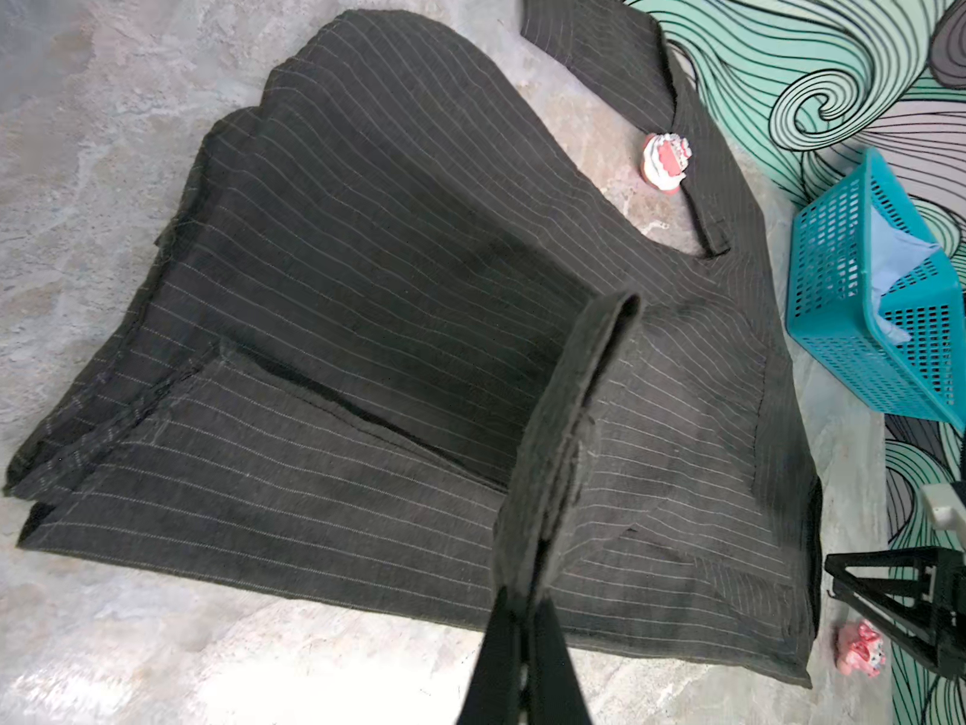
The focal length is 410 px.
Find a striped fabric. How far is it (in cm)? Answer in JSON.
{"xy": [282, 439], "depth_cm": 22.1}
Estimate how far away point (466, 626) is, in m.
0.259
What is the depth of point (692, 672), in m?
0.377
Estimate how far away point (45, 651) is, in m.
0.176
